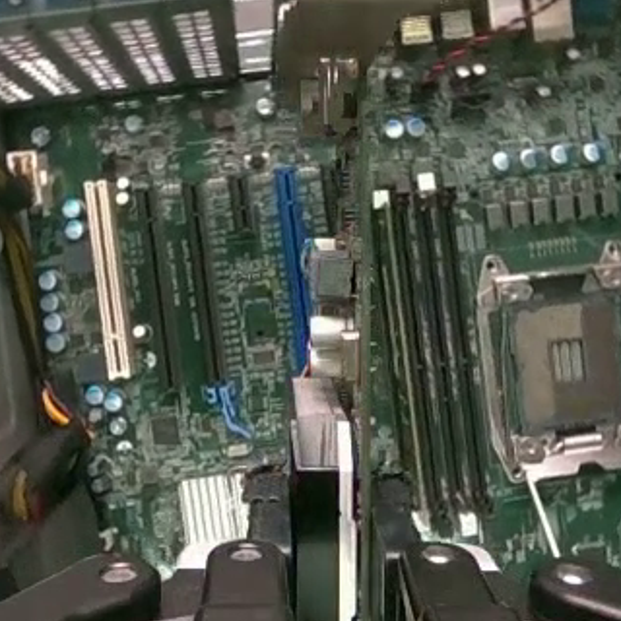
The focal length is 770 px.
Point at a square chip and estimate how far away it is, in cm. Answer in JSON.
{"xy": [567, 340], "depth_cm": 34.3}
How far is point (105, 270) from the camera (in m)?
0.329
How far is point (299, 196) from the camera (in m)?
0.341
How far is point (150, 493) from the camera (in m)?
0.340
